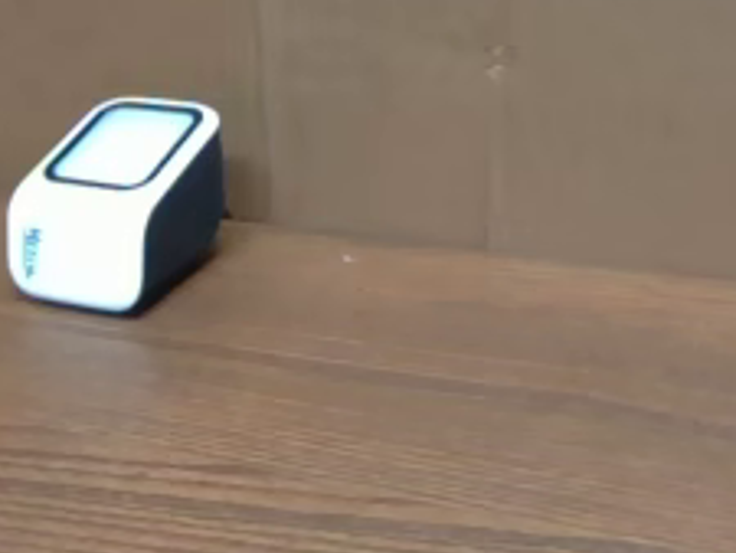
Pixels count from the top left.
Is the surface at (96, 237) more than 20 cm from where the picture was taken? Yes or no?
yes
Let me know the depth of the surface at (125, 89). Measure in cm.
Approximately 71.3 cm.
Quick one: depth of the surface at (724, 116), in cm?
Roughly 57.7 cm from the viewpoint.
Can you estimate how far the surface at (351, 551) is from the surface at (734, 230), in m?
Close to 0.322 m.
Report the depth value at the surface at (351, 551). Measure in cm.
39.9 cm.
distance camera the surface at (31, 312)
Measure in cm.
Somewhere near 59.1 cm.
